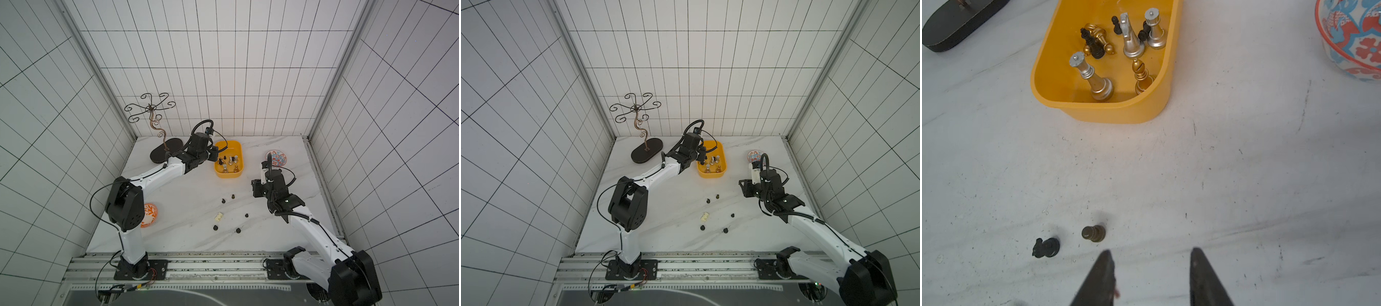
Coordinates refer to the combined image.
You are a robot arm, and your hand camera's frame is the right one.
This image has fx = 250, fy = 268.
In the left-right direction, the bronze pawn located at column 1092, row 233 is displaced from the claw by 5.6 centimetres left.
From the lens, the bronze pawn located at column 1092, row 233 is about 23.5 centimetres away.
